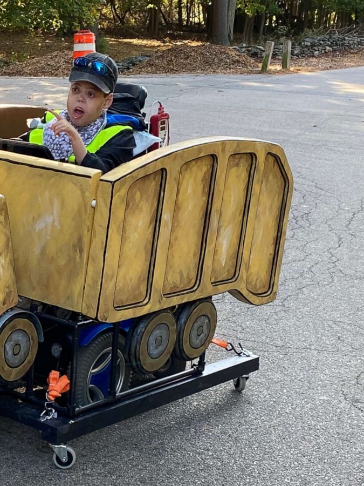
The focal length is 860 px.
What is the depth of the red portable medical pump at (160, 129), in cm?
406.2
